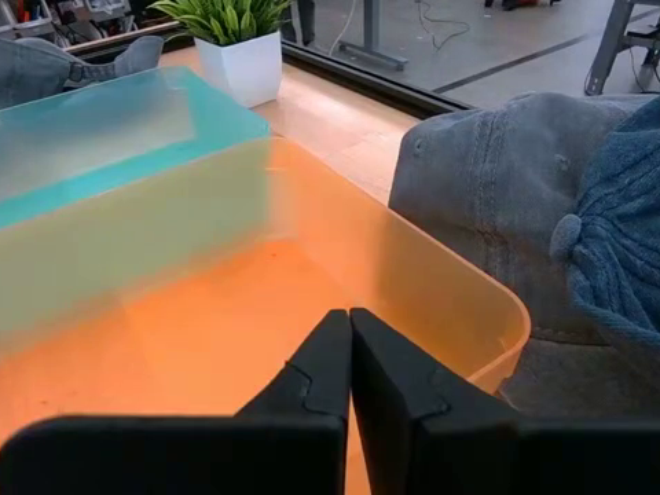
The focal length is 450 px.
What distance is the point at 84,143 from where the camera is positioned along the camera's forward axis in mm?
369

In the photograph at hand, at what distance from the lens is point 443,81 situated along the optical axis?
282.7cm

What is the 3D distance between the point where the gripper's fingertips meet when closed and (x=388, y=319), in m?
0.124

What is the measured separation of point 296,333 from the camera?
23.1cm

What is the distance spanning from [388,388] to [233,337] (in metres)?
0.172

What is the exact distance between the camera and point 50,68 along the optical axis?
424mm

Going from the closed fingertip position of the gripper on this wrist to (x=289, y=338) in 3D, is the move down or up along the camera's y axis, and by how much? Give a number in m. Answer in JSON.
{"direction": "down", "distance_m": 0.028}

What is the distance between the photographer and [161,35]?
680mm

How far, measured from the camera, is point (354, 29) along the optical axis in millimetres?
3558

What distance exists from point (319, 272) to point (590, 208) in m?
0.147

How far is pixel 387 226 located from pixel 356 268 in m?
0.047

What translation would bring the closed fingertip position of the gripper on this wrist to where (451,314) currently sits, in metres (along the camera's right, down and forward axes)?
(0.045, 0.007, 0.071)

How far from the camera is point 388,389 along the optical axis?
7.0cm

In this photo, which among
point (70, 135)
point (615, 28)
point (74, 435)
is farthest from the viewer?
point (615, 28)

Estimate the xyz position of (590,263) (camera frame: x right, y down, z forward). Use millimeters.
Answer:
(80, 5, 142)

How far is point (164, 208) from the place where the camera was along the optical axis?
246 mm

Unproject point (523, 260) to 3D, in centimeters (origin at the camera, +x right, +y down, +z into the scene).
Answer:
(7.5, 0.5, 17.8)

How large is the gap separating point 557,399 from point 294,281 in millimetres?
143

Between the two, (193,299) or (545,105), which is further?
(193,299)

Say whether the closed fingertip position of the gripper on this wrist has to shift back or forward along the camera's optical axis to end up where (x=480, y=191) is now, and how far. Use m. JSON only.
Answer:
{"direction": "forward", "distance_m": 0.074}

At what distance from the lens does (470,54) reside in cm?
318.8

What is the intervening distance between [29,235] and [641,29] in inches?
118.85

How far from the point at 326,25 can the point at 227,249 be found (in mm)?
3883

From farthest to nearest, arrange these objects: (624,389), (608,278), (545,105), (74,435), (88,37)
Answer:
(88,37) > (545,105) > (624,389) > (608,278) > (74,435)

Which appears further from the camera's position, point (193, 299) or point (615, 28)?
point (615, 28)

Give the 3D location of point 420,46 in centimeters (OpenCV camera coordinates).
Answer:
(67.0, -151.3, 337.9)
